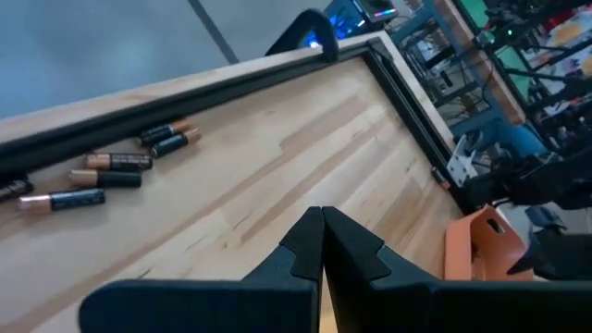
The lateral offset of the small coppery battery near <116, 162> from the gripper fingertips is 159 mm to the left.
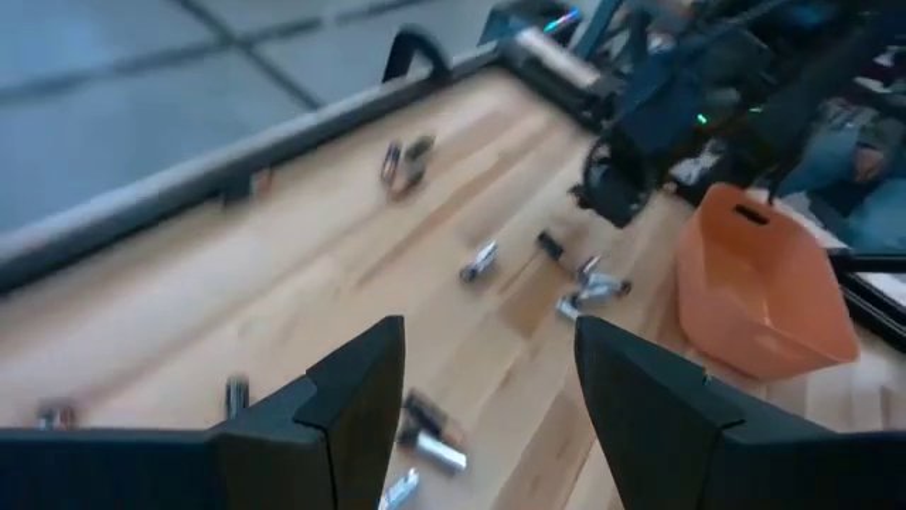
The lateral offset of the orange tray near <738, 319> from the gripper fingertips is 246 mm to the right.
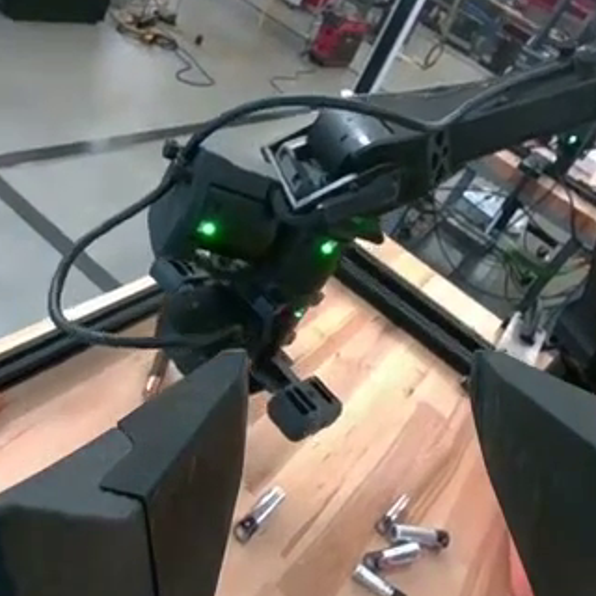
The lateral offset of the battery near <270, 500> from the gripper fingertips is 45 mm to the left.
